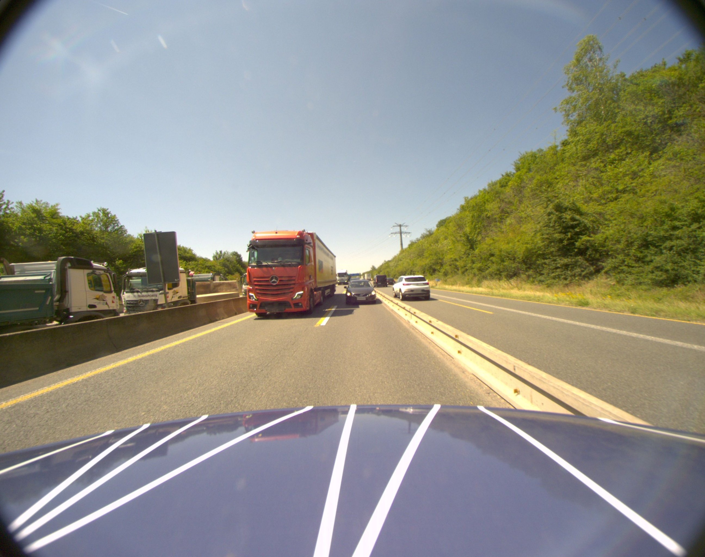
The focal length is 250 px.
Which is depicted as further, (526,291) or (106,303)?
(526,291)

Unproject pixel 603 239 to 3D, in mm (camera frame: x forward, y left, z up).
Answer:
(13466, -13588, 2256)

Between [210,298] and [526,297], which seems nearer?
[526,297]

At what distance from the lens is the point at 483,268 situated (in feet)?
80.0

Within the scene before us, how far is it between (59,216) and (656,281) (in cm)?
5225

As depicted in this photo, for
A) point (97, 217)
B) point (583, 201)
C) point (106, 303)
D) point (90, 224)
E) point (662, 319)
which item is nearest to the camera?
point (662, 319)

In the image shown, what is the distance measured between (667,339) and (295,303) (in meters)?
10.4

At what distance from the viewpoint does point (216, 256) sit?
65212 millimetres

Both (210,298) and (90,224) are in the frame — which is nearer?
(210,298)

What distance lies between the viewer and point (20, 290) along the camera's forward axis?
727cm

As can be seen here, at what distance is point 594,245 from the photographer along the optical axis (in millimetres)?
13423

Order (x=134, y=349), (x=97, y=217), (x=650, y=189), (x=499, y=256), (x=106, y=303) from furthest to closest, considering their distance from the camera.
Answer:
(x=97, y=217)
(x=499, y=256)
(x=650, y=189)
(x=106, y=303)
(x=134, y=349)

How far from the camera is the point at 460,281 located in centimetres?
2936

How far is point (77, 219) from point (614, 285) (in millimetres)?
51500

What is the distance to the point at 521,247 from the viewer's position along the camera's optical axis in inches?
708

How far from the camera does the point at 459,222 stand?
40.6 meters

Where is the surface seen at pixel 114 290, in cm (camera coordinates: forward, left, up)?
(995, 961, -35)

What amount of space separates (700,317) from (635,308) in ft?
5.51

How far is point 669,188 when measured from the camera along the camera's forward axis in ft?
39.5

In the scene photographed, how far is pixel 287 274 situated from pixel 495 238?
25.6 metres

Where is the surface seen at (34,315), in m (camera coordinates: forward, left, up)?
(7.63, 9.83, -1.05)

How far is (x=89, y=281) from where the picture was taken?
9428 millimetres

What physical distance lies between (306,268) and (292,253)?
83.5 inches
